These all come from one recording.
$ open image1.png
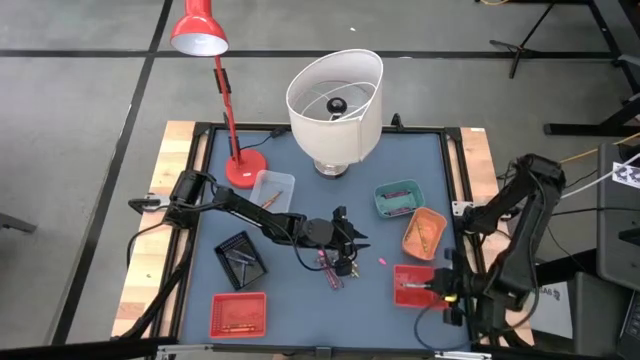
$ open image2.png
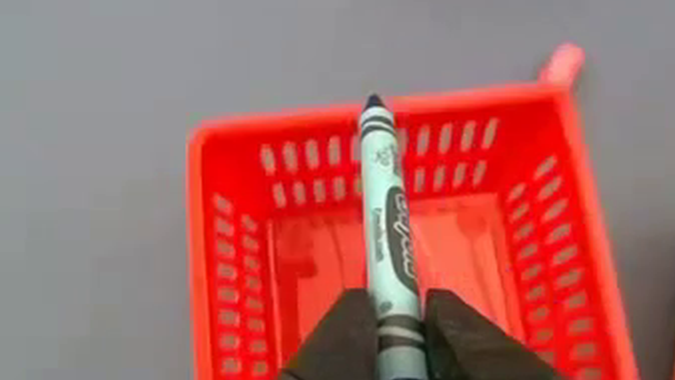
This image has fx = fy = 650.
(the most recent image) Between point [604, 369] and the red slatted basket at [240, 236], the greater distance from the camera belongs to the red slatted basket at [240, 236].
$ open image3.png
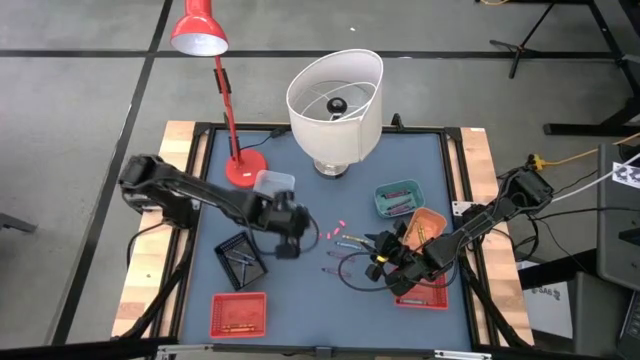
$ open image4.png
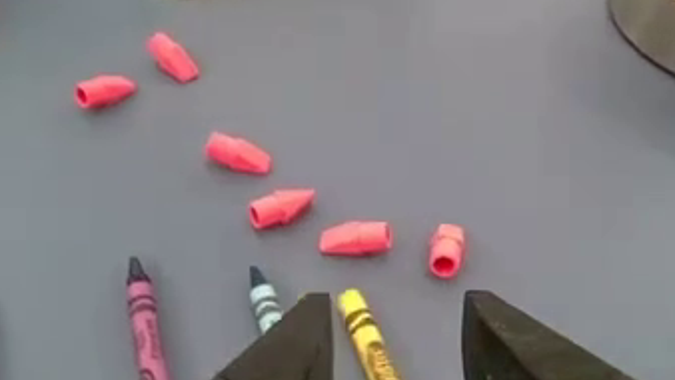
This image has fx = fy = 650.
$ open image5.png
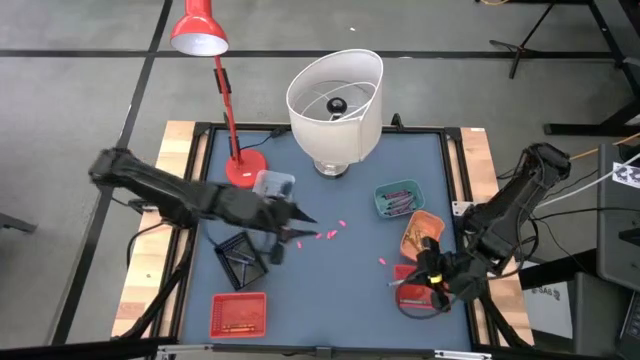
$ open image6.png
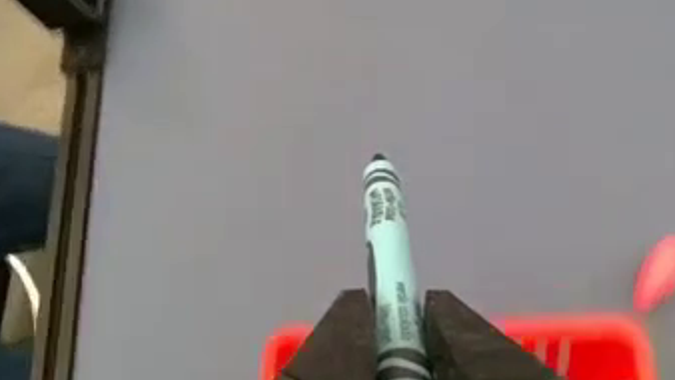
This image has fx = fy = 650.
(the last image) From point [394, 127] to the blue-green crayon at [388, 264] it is 18.0 cm.
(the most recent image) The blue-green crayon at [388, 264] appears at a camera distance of 11.1 cm.
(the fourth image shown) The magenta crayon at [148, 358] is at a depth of 19.5 cm.
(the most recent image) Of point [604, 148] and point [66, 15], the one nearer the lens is point [604, 148].
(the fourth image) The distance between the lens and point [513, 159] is 27.0 cm.
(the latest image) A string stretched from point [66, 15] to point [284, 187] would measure 14.4 cm.
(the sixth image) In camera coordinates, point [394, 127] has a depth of 28.6 cm.
